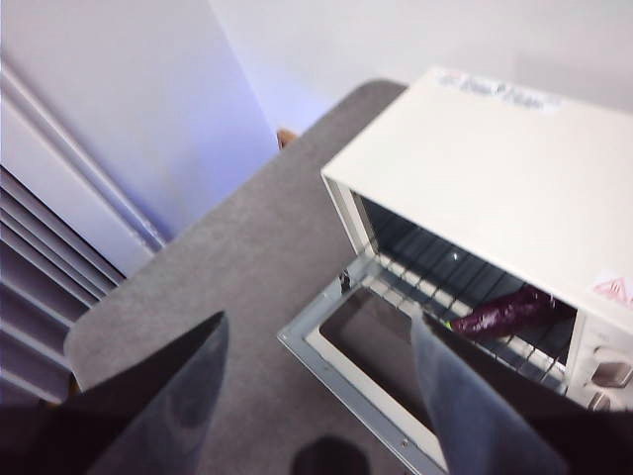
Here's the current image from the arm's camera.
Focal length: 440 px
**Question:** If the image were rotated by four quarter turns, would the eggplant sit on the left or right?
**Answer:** Right.

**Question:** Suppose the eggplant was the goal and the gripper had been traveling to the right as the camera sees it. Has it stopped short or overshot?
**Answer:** Stopped short.

